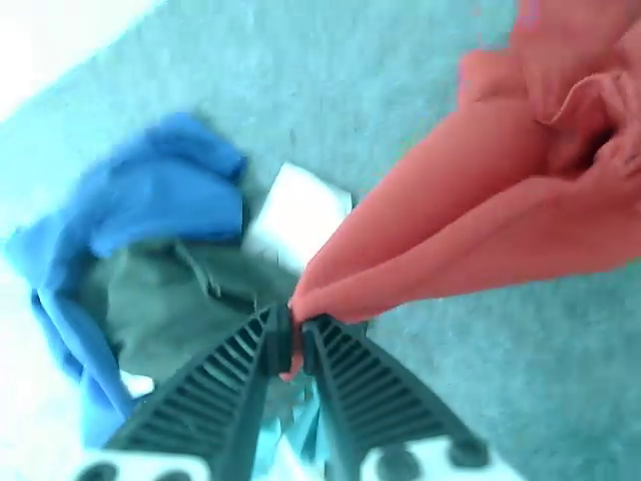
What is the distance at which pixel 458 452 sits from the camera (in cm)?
7.6

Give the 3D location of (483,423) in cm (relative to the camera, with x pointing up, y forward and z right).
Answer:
(-10.9, 27.4, 9.9)

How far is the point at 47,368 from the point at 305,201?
277 millimetres

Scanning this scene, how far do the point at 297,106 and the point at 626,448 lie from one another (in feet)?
1.01

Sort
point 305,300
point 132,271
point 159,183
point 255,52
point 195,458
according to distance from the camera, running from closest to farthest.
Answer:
point 195,458
point 305,300
point 132,271
point 159,183
point 255,52

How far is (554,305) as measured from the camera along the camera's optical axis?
27.2cm

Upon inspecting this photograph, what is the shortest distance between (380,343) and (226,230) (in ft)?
0.41

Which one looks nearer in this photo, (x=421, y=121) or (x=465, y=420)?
(x=465, y=420)

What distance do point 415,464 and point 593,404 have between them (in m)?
0.24

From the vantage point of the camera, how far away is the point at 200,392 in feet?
0.30

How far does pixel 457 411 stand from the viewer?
28.1cm

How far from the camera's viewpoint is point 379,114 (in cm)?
33.3

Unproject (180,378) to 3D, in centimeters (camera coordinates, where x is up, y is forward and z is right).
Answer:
(-2.9, 9.7, -3.0)

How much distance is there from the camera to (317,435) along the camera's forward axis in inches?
11.15

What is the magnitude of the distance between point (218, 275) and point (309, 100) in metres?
0.16

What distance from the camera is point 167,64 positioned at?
16.16 inches

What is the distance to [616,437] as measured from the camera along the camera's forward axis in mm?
250

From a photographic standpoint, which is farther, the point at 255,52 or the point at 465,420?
the point at 255,52

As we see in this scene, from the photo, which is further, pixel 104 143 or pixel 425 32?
pixel 104 143

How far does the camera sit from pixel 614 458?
0.25 meters

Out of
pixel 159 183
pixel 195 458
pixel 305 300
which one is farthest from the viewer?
pixel 159 183

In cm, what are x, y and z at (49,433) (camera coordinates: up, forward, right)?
(-16.2, 38.3, -22.9)

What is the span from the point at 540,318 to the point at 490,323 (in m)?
0.03
